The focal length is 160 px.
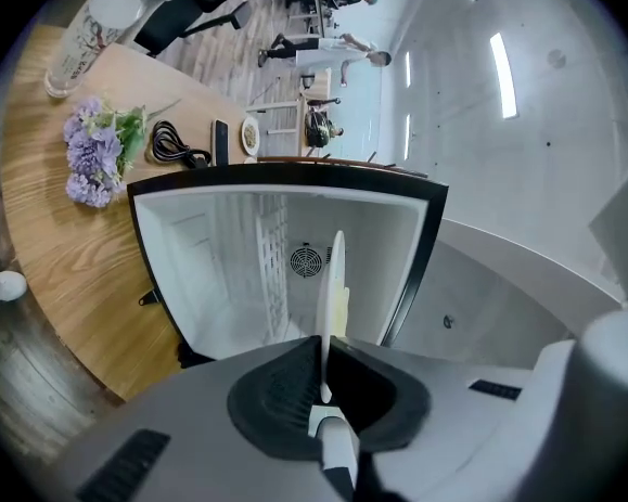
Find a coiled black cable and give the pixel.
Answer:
(170, 146)

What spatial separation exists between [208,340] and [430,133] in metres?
5.43

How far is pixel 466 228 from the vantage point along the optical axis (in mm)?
951

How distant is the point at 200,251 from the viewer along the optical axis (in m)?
0.35

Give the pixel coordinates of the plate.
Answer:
[333,298]

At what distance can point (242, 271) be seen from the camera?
1.457ft

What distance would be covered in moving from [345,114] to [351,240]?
522.6 centimetres

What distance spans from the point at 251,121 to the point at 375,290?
739 millimetres

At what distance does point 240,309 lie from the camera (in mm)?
462

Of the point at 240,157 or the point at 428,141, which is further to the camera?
the point at 428,141

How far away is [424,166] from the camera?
11.698 ft

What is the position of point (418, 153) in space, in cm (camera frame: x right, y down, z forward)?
(282.0, -271.6, 366.7)

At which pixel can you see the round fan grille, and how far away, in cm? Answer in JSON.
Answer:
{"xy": [305, 260], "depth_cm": 40.8}

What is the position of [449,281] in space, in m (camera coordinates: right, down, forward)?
(2.396, 0.516, 2.355)

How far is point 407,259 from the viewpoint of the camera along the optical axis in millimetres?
175

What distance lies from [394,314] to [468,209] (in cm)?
351.8

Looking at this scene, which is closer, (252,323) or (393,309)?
(393,309)

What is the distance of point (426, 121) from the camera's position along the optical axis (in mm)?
3151

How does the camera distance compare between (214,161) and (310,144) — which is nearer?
(214,161)

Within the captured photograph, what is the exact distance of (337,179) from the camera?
150 mm
